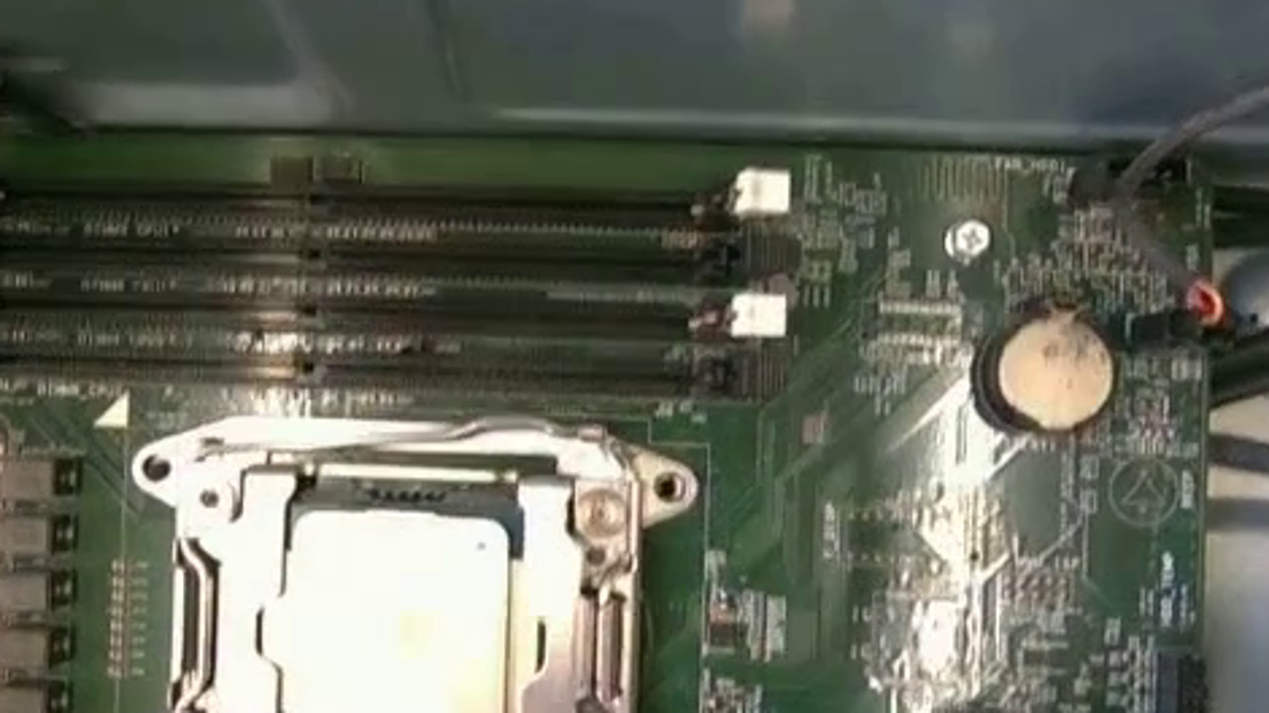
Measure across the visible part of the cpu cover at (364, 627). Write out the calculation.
Real size ≈ 8.3 cm
Opposite edges: (170, 625), (634, 631)
Size in pixels = sqrt((634 - 170)^2 + (631 - 625)^2) = 464 px
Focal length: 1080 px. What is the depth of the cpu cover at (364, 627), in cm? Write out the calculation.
Depth = focal length * real size / size in pixels = 1080 * 8.3 / 464 = 19.3 cm
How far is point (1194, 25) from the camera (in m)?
0.145
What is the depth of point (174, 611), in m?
0.196
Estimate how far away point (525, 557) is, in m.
0.188
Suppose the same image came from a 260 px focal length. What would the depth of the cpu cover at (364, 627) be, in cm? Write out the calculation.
Depth = focal length * real size / size in pixels = 260 * 8.3 / 464 = 4.7 cm
